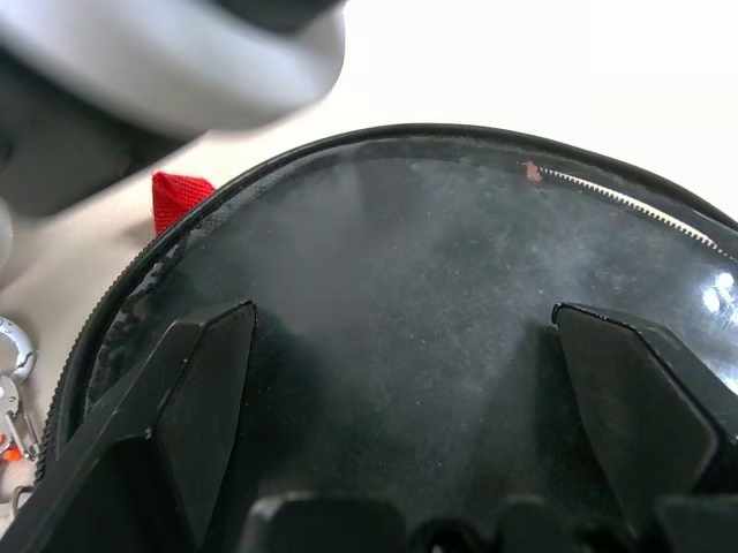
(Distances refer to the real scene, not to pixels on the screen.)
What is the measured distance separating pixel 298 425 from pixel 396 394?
0.02 meters

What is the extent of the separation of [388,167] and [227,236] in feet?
0.17

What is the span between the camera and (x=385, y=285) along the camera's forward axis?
0.382ft

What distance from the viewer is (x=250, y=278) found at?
0.12m

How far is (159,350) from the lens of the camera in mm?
71

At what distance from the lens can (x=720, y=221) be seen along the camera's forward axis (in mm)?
123

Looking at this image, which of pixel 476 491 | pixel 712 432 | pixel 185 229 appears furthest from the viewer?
pixel 185 229

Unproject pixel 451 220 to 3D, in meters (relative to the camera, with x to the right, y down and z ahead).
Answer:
(0.023, -0.016, 0.129)

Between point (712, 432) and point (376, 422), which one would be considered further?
point (376, 422)

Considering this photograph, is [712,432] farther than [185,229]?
No

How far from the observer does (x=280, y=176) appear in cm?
13.8

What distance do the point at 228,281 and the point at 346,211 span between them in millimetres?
39

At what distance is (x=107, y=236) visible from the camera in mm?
155

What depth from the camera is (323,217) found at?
13.0 centimetres

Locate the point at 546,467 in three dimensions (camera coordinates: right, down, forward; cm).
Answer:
(3.5, 3.8, 8.9)

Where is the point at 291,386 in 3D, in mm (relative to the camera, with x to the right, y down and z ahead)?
(-17, 24, 100)

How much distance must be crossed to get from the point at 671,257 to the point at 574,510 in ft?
0.24

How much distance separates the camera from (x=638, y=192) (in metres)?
0.13

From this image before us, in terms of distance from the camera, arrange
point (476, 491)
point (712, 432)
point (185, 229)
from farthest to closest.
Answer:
1. point (185, 229)
2. point (476, 491)
3. point (712, 432)

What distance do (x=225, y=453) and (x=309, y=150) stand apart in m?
0.10

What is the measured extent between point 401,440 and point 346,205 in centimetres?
6.9

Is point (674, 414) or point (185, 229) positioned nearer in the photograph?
point (674, 414)

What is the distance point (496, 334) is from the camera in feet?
0.35
